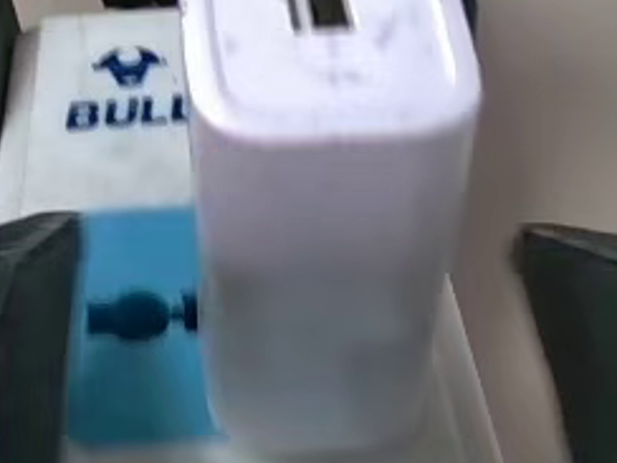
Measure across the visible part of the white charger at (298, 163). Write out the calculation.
Real size ≈ 2.3 cm
Edge pixels: (194, 171), (471, 152)
Apparent size = √((471 - 194)² + (171 - 152)²) = 278 px
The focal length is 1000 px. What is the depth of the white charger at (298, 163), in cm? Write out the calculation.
Depth = focal length · real size / apparent size = 1000 · 2.3 / 278 = 8.3 cm
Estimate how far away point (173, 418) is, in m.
0.108
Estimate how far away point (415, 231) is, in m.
0.086
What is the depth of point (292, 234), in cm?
8.6
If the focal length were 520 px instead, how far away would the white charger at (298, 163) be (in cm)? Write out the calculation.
Depth = focal length · real size / apparent size = 520 · 2.3 / 278 = 4.3 cm
